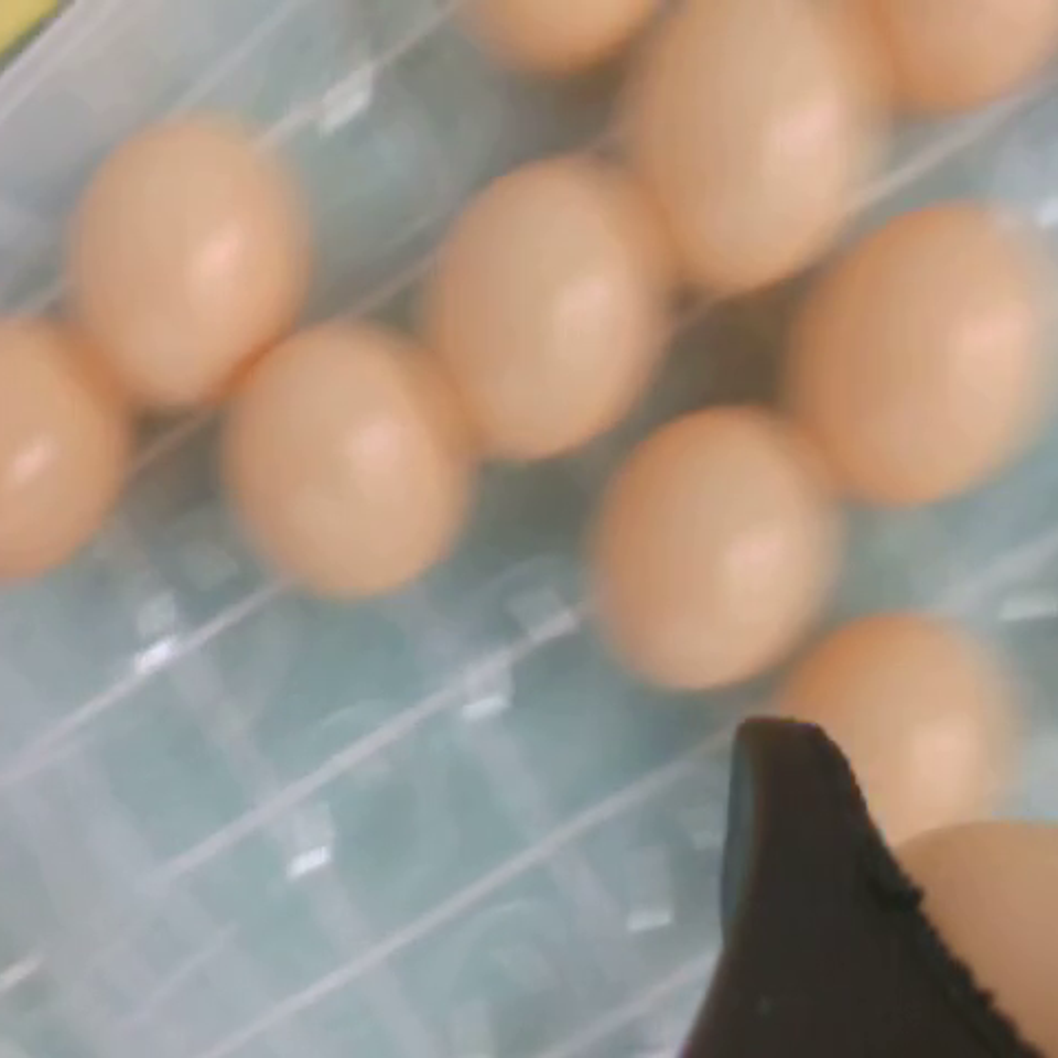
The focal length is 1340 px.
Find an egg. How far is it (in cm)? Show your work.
Position in the image: (188, 241)
Edges: (96, 342), (279, 166)
Apparent span = sqrt((279 - 96)^2 + (342 - 166)^2) = 254 px
Actual span: about 5.0 cm
Distance from the camera = focal length * actual span / apparent span = 1340 * 5.0 / 254 = 26.4 cm
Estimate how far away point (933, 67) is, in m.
0.235
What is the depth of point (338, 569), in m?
0.253
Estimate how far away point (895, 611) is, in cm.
27.4
